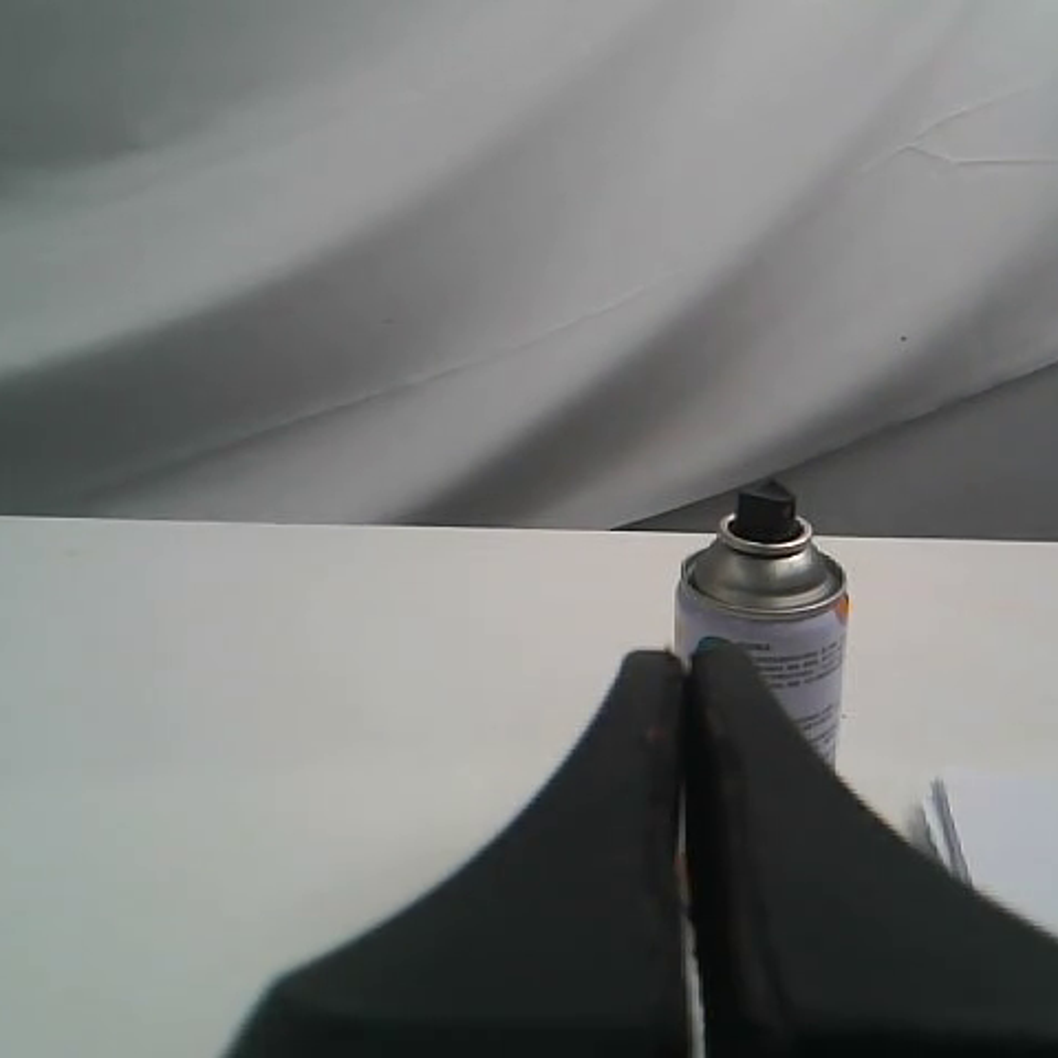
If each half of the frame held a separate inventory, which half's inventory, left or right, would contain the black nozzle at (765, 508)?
right

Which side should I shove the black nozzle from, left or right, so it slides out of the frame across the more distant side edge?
right

